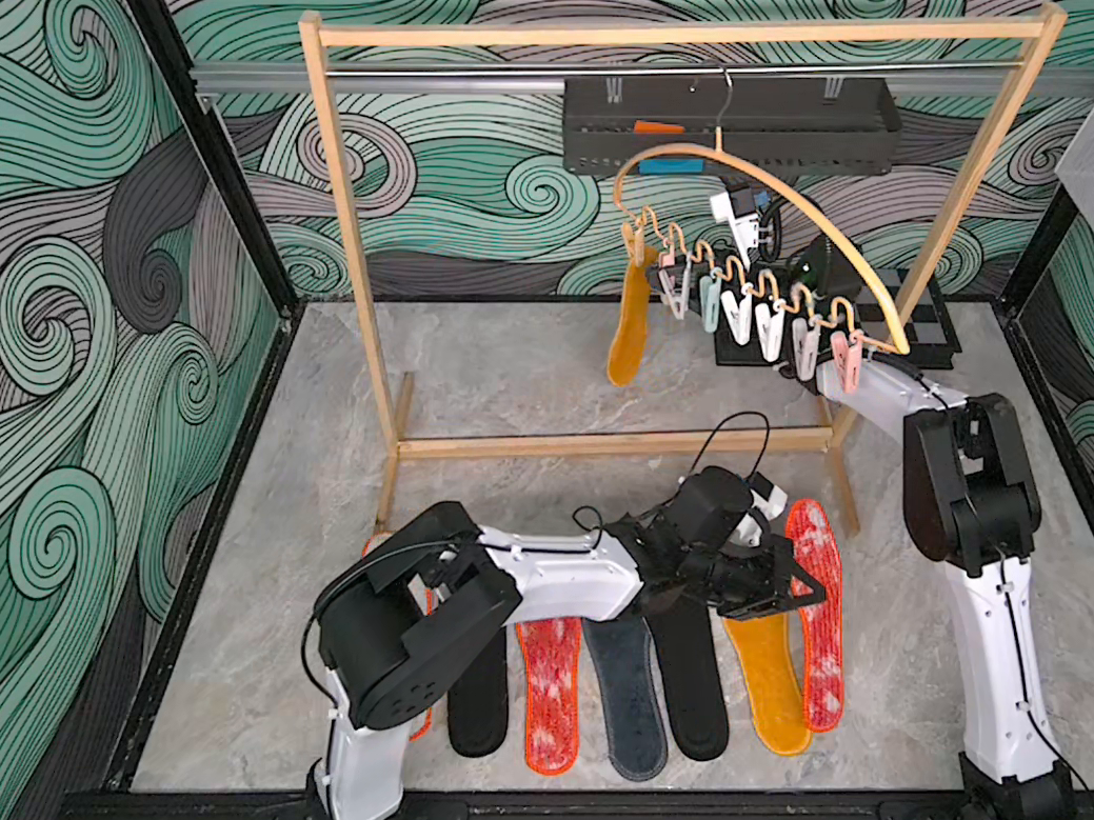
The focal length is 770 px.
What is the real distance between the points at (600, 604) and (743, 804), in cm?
33.1
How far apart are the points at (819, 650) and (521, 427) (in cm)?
49.1
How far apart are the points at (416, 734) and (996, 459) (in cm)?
64.1
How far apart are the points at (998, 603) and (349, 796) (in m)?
0.541
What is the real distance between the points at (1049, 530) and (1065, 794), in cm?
39.7
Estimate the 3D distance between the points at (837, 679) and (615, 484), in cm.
36.2
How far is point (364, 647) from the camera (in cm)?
48.2
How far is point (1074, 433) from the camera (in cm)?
112.5
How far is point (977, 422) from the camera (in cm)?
66.5
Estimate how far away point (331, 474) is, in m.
1.028
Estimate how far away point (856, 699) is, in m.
0.843
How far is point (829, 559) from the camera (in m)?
0.843
